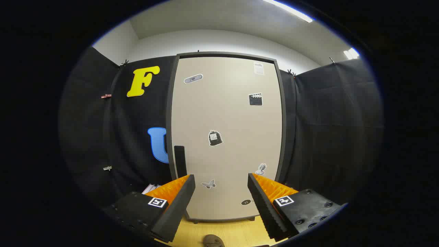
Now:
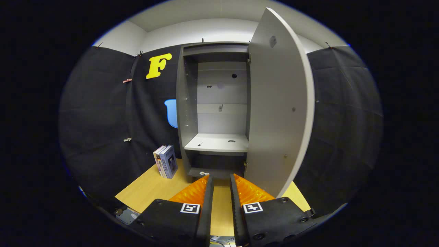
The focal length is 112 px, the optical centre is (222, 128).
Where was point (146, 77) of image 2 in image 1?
[128, 94]
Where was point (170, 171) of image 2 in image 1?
hidden
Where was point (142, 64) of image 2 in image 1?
[125, 77]
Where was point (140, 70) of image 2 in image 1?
[121, 85]
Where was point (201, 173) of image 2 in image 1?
hidden
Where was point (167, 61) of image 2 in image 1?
[154, 75]
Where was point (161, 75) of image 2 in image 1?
[144, 94]
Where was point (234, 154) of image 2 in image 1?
hidden
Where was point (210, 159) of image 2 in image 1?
hidden
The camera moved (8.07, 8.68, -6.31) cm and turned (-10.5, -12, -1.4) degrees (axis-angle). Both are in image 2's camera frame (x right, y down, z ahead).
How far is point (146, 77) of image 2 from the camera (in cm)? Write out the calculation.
Same point in image 1: (128, 94)
Lens distortion: too large to triangulate
Estimated depth ≈ 80.0 cm
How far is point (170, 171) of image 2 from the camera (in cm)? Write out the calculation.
Same point in image 1: hidden, so can't triangulate
Estimated depth ≈ 67.5 cm
